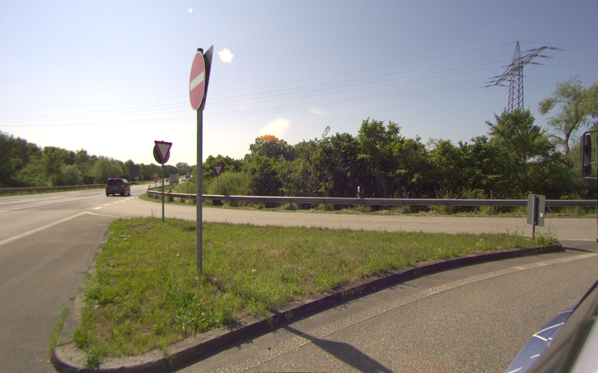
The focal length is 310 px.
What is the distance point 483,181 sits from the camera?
2125 cm

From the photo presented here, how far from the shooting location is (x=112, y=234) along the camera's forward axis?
7.81m

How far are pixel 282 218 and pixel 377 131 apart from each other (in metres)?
11.1

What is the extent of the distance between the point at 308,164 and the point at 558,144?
23.9 metres

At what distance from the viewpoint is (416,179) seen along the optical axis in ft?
71.2

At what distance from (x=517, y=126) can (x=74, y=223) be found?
30682 millimetres

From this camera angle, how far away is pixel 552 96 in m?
34.1

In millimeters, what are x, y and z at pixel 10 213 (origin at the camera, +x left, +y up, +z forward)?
(13365, -1381, 14532)

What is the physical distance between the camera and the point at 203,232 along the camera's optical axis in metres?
7.77

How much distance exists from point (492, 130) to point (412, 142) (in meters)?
10.3

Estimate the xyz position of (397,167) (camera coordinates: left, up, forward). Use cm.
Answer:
(-831, 120, 2511)

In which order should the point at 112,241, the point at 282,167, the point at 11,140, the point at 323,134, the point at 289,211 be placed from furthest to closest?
the point at 11,140 > the point at 282,167 > the point at 323,134 > the point at 289,211 > the point at 112,241

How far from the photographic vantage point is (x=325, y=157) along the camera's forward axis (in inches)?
864

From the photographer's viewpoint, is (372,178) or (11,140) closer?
(372,178)

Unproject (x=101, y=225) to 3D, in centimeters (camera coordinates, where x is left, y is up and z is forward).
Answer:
(667, -141, 1067)

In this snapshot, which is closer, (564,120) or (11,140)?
(564,120)

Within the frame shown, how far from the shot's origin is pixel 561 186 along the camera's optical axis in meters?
25.8

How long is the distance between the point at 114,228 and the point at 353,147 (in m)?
17.2

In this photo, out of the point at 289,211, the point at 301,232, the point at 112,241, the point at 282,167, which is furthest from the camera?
the point at 282,167

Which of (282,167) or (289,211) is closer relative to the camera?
(289,211)

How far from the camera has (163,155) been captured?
10590 millimetres

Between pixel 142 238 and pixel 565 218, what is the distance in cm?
1626

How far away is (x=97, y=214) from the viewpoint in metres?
14.1
